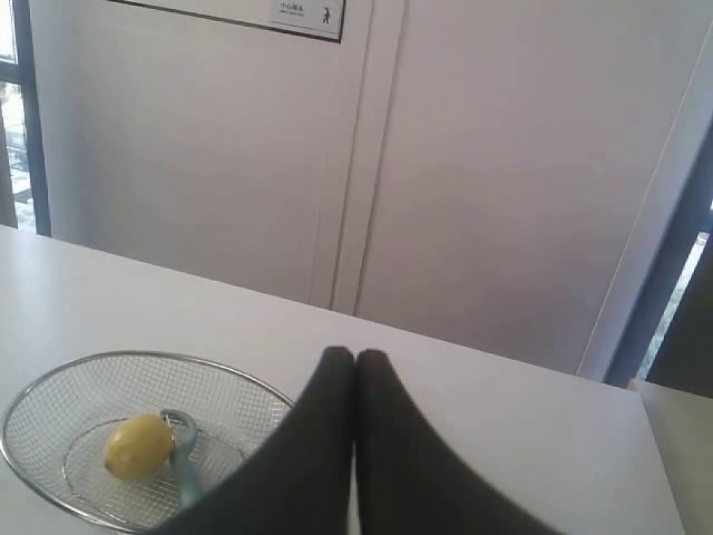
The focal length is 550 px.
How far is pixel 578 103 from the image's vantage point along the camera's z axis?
3.091ft

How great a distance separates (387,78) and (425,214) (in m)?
0.268

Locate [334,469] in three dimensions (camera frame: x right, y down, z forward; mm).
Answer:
(-3, 32, 77)

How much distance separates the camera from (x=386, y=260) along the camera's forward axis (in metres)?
1.144

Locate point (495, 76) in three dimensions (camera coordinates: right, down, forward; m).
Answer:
(0.244, -0.288, 0.962)

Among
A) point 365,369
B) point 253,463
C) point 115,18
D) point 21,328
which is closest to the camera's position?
point 253,463

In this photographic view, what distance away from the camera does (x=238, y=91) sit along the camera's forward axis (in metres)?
1.106

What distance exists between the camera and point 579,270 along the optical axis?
1033mm

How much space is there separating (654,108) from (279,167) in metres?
0.692

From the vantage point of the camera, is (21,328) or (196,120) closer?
(21,328)

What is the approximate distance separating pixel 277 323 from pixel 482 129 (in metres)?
0.505

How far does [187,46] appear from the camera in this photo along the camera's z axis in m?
1.103

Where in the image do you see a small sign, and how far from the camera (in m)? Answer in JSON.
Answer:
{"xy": [306, 17], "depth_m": 1.016}

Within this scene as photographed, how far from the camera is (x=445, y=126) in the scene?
101.3 cm

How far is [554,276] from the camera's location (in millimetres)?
1051

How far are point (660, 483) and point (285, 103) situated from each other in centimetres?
86.0

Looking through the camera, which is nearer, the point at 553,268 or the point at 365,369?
the point at 365,369

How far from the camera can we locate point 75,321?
0.784 meters
